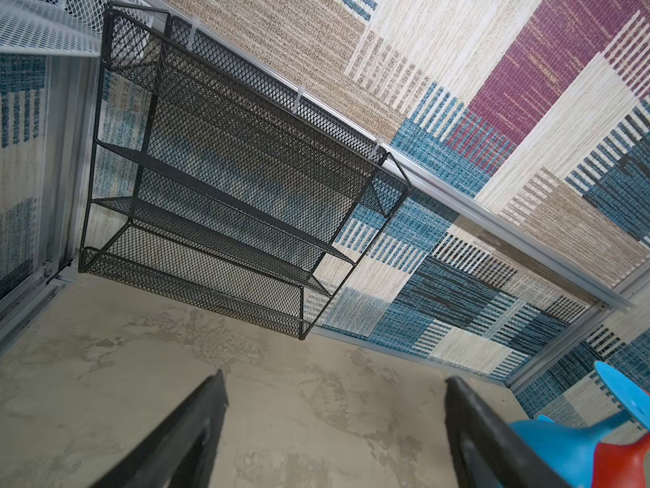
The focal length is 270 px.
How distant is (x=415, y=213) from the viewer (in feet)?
1.77

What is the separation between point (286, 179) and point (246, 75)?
0.515 feet

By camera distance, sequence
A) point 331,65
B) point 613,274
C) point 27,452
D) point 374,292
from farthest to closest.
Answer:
1. point 613,274
2. point 374,292
3. point 331,65
4. point 27,452

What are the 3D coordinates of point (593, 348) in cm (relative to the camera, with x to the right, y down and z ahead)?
(74.2, 26.8, 73.6)

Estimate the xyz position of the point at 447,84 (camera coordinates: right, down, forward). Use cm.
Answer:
(19.0, -23.3, 41.3)

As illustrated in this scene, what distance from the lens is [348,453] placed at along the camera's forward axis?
0.44m

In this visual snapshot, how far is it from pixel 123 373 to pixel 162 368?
0.04 m

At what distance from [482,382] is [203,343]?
0.77 meters

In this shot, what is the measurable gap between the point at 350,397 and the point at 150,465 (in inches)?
20.51

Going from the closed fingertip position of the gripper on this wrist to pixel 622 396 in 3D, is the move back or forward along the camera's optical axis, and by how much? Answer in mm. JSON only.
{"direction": "forward", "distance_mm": 126}

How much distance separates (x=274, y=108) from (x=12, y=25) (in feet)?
0.78

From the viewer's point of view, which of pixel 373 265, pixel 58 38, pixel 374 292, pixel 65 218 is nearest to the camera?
pixel 58 38

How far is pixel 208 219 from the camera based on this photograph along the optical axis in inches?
18.96

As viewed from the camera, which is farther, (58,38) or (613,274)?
(613,274)

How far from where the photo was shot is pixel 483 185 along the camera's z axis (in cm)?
51.6

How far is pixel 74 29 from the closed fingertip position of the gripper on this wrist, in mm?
364

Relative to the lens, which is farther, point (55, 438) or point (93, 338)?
point (93, 338)

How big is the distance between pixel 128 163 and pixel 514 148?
645 mm

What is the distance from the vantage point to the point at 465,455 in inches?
3.17

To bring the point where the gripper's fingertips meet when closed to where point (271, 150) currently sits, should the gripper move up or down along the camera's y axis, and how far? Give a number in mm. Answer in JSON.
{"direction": "up", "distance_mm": 177}

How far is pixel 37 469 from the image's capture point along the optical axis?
0.928 feet

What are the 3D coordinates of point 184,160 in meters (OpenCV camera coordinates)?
(-0.220, -0.124, 0.433)

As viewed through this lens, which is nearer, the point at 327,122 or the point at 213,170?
the point at 327,122

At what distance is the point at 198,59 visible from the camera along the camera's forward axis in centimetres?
33.4

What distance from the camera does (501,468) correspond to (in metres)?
0.06

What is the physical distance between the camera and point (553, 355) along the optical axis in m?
0.80

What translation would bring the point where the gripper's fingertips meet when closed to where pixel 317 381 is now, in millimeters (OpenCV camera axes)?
(-17, 190, 421)
